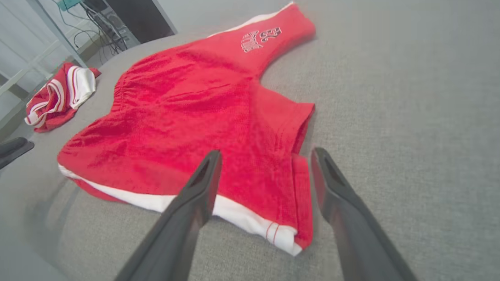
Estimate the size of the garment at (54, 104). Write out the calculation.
Actual size: about 15.4 cm
Edge pixels: (34, 127), (88, 68)
Size in pixels = sqrt((88 - 34)^2 + (127 - 68)^2) = 80 px
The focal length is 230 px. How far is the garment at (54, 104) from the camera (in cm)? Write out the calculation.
Depth = focal length * actual size / size in pixels = 230 * 15.4 / 80 = 44.3 cm
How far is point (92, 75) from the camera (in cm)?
48.6
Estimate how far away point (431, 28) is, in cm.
23.5
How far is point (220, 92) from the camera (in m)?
0.264
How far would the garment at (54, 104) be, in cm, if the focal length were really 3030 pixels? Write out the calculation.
Depth = focal length * actual size / size in pixels = 3030 * 15.4 / 80 = 583.3 cm
